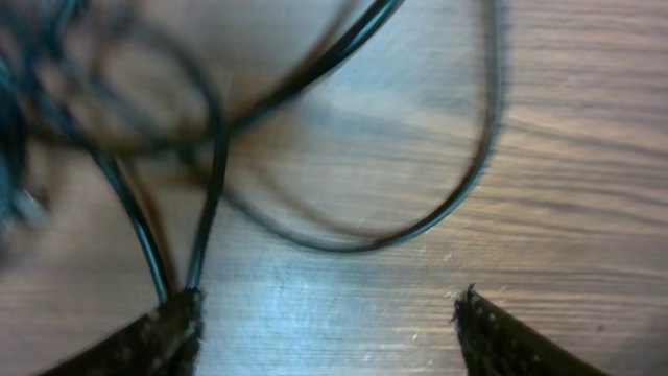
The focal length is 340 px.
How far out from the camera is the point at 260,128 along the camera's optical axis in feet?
0.416

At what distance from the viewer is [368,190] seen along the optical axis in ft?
0.457

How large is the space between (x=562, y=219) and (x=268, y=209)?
135 mm

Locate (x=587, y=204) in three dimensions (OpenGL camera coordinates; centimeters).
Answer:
(11.8, -0.7, -15.7)

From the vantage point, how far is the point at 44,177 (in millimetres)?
120

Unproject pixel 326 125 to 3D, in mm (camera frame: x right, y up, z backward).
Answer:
(-4, 24, -130)

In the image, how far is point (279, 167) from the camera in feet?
0.432

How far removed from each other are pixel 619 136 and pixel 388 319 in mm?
133

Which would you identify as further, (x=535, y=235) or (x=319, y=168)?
(x=535, y=235)

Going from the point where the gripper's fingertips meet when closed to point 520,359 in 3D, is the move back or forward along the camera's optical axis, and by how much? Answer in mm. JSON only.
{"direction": "back", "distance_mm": 29}

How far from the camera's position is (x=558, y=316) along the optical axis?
0.565ft

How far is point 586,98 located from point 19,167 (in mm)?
222

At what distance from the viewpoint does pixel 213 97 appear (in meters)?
0.122

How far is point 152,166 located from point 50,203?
0.039 m

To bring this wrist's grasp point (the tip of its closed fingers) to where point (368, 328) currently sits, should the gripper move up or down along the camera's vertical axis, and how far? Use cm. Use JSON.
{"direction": "down", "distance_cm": 3.1}

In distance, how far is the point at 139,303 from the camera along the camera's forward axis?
5.39 inches

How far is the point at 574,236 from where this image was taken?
16.1 centimetres

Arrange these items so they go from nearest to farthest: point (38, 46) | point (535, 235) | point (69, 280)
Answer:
point (38, 46) → point (69, 280) → point (535, 235)

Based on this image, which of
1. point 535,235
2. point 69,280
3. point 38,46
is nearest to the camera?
point 38,46

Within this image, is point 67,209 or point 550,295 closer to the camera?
point 67,209

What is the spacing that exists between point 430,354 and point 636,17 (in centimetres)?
17.2

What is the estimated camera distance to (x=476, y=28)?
0.130 metres

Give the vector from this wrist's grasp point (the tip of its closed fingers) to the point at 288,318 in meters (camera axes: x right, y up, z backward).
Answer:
(-0.020, -0.023, -0.053)

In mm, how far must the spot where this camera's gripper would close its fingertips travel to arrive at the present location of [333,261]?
50

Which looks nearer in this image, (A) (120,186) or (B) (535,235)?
(A) (120,186)

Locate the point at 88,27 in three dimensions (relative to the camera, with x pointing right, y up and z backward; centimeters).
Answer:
(-8.1, 5.3, -11.1)

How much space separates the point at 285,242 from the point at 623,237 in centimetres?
16.5
